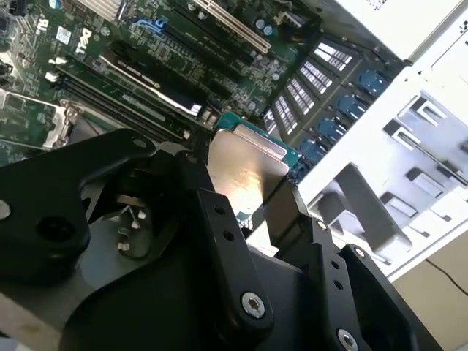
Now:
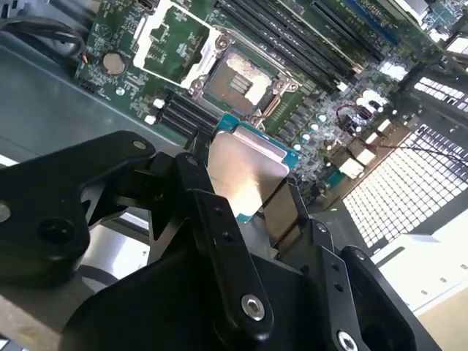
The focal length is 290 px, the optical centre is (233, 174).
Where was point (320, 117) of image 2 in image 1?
hidden
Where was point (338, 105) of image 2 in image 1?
hidden
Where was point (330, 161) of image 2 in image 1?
hidden
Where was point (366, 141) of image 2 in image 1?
hidden
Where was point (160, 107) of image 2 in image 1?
hidden
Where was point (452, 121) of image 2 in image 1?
hidden
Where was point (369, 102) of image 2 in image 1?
hidden
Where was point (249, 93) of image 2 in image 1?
hidden
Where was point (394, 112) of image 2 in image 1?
hidden
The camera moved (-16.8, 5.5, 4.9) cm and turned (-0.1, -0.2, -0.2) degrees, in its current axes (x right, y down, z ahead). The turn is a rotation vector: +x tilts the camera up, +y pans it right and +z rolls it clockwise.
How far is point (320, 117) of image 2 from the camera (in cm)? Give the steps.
Match in image 1: hidden, so can't triangulate
Estimated depth ≈ 30.5 cm
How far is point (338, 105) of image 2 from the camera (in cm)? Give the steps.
Match in image 1: hidden, so can't triangulate
Estimated depth ≈ 30.6 cm
